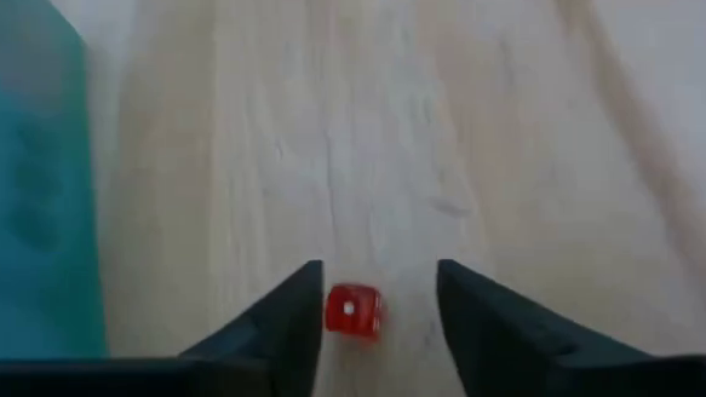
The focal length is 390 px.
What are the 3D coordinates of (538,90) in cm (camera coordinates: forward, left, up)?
(13.4, -6.3, 3.7)

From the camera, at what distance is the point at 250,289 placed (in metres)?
0.128

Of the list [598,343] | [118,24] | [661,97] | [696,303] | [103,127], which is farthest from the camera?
[118,24]

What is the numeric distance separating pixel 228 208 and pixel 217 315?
38 millimetres

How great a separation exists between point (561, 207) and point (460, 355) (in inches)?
2.21

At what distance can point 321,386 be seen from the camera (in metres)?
0.111

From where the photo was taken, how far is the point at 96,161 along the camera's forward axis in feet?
0.549

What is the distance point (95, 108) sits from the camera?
181mm

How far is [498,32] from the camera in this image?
148 millimetres

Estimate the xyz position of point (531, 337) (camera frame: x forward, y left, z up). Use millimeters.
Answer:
(65, -29, -23)

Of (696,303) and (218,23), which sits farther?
(218,23)

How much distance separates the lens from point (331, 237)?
5.07 inches

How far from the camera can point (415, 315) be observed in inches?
4.46

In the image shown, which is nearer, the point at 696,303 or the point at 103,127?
the point at 696,303

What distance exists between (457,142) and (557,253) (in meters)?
0.047

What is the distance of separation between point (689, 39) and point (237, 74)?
0.164 m

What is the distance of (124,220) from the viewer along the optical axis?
15.1cm
